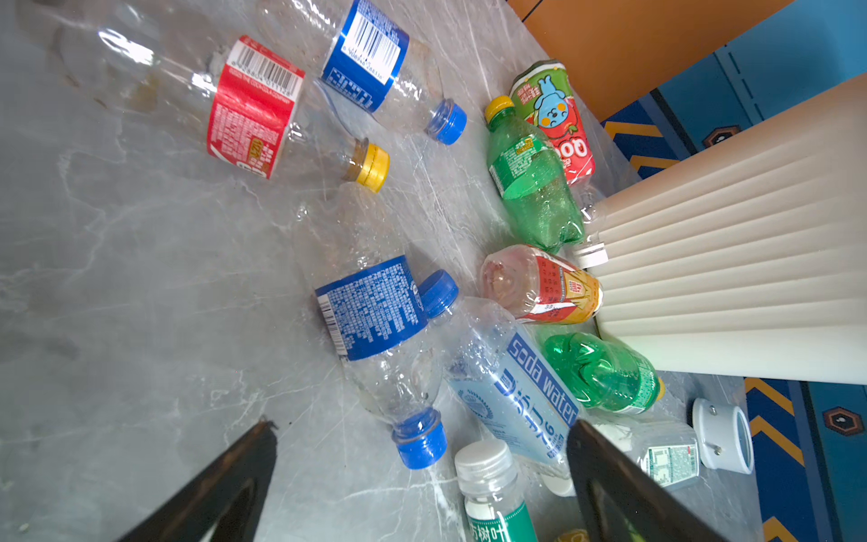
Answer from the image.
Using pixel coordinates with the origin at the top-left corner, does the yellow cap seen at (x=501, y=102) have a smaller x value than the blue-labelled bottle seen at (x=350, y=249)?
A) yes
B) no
B) no

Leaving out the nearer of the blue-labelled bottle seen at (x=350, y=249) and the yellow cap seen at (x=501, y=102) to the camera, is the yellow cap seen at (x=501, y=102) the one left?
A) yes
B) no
A) yes

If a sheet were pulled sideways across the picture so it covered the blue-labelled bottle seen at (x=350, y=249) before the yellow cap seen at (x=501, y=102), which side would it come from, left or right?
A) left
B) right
A) left

